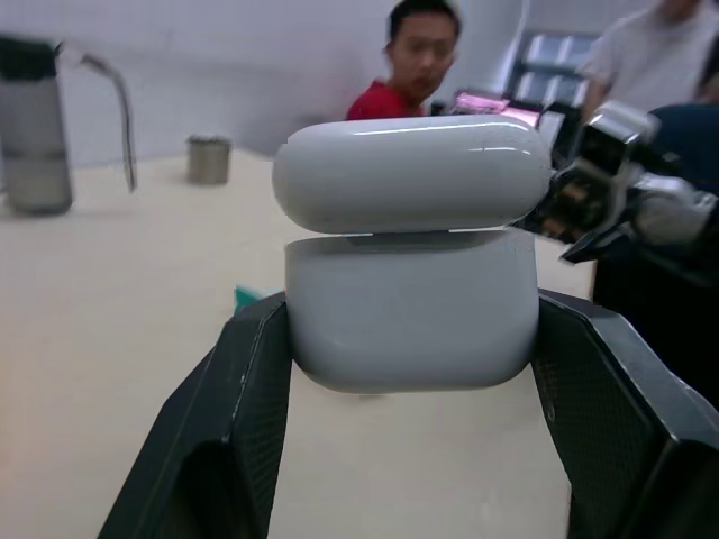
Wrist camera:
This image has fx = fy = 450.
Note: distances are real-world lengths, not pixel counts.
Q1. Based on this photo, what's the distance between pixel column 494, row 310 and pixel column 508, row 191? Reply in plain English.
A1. The distance is about 0.9 inches.

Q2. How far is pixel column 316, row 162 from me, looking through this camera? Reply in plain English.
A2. Somewhere near 3.1 inches.

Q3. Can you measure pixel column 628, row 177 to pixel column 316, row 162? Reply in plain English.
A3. 14.5 inches or so.

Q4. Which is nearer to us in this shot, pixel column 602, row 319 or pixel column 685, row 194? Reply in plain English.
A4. I'd say pixel column 602, row 319.

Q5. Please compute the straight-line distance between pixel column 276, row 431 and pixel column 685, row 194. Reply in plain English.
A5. About 17.5 inches.

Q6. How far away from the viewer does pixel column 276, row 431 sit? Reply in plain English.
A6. 3.0 inches, roughly.

